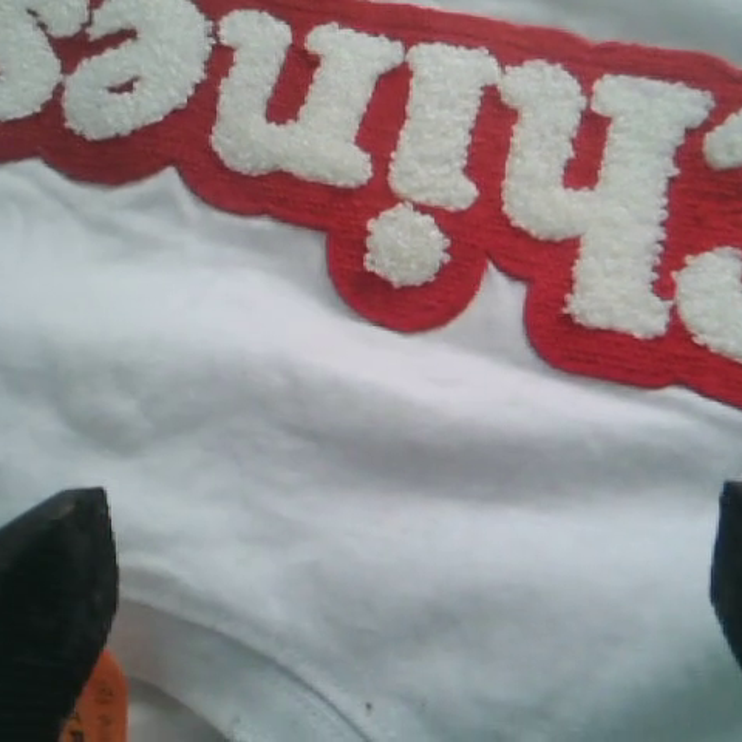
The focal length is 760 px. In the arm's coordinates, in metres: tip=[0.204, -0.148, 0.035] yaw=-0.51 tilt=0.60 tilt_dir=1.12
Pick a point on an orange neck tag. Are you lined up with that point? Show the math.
Orange neck tag: pixel (99, 702)
Where the gripper would land if lowered straight down: (423, 535)
Gap right in the image ≈ -0.061 m
Gap up in the image ≈ -0.031 m
Image right, in the arm's axes = (cos(yaw), sin(yaw)) = (cos(-0.51), sin(-0.51)) = (0.873, -0.488)
Image up, in the arm's axes = (-sin(yaw), cos(yaw)) = (0.488, 0.873)
Move = gap right × image right + gap up × image up = -0.061 × (0.873, -0.488) + (-0.031) × (0.488, 0.873) = (-0.068, 0.003) m
Goal = tip + move = (0.204, -0.148) + (-0.068, 0.003) = (0.136, -0.145) m
Length of the move = √((-0.068)² + 0.003²) = 0.068 m
Lined up (within 0.02 m)? 0.068 ≥ 0.02, so no
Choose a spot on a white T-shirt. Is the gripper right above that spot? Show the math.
White T-shirt: pixel (377, 449)
Where the gripper would land if lowered straight down: (423, 535)
Gap right in the image ≈ -0.010 m
Gap up in the image ≈ 0.018 m
Image right, in the arm's axes = (cos(yaw), sin(yaw)) = (cos(-0.51), sin(-0.51)) = (0.873, -0.488)
Image up, in the arm's axes = (-sin(yaw), cos(yaw)) = (0.488, 0.873)
Move = gap right × image right + gap up × image up = -0.010 × (0.873, -0.488) + 0.018 × (0.488, 0.873) = (0.000, 0.021) m
Goal = tip + move = (0.204, -0.148) + (0.000, 0.021) = (0.204, -0.127) m
Length of the move = √(0.000² + 0.021²) = 0.021 m
Lined up (within 0.02 m)? 0.021 ≥ 0.02, so no
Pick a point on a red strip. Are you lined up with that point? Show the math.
Red strip: pixel (459, 255)
Where the gripper would land if lowered straight down: (423, 535)
Gap right in the image ≈ 0.009 m
Gap up in the image ≈ 0.066 m
Image right, in the arm's axes = (cos(yaw), sin(yaw)) = (cos(-0.51), sin(-0.51)) = (0.873, -0.488)
Image up, in the arm's axes = (-sin(yaw), cos(yaw)) = (0.488, 0.873)
Move = gap right × image right + gap up × image up = 0.009 × (0.873, -0.488) + 0.066 × (0.488, 0.873) = (0.040, 0.053) m
Goal = tip + move = (0.204, -0.148) + (0.040, 0.053) = (0.244, -0.095) m
Length of the move = √(0.040² + 0.053²) = 0.066 m
Lined up (within 0.02 m)? 0.066 ≥ 0.02, so no
